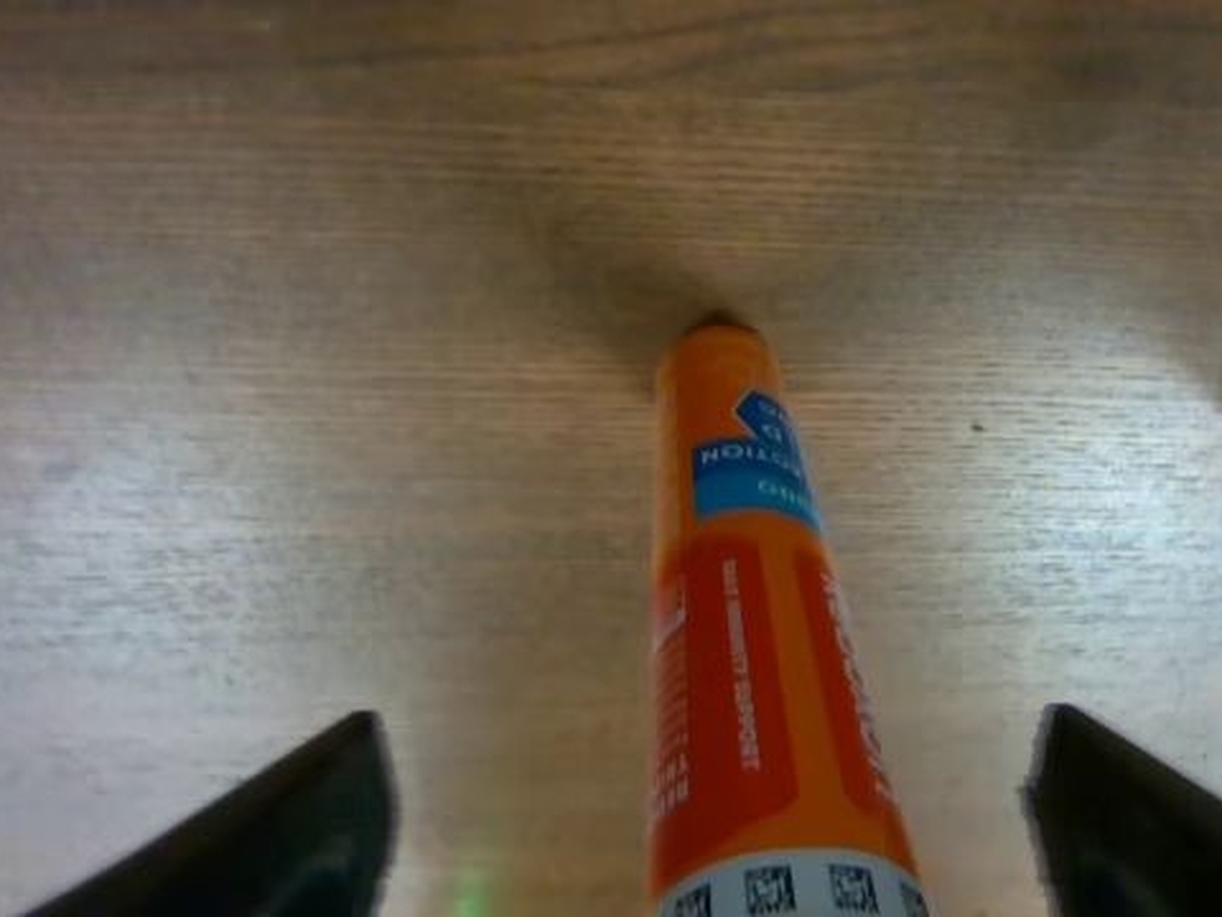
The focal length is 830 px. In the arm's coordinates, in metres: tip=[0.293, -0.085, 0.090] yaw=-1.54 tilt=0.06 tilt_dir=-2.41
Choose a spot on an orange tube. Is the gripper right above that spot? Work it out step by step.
Orange tube: at (744, 625)
Going straight down, the gripper lands at: (699, 384)
Error right in the picture ≈ 0.004 m
Error up in the picture ≈ 0.011 m (as if seen from straight overhead; perspective puts the point's pixel below the landing spot)
Picture right, in the arm's axes = (cos(yaw), sin(yaw)) = (cos(-1.54), sin(-1.54)) = (0.031, -1.000)
Picture up, in the arm's axes = (-sin(yaw), cos(yaw)) = (1.000, 0.031)
Move = error right * picture right + error up * picture up = 0.004 * (0.031, -1.000) + 0.011 * (1.000, 0.031) = (0.011, -0.004) m
Goal = tip + move = (0.293, -0.085) + (0.011, -0.004) = (0.304, -0.089) m
Length of the move = sqrt(0.011^2 + (-0.004)^2) = 0.012 m
Lined up (within 0.02 m)? 0.012 < 0.02, so yes
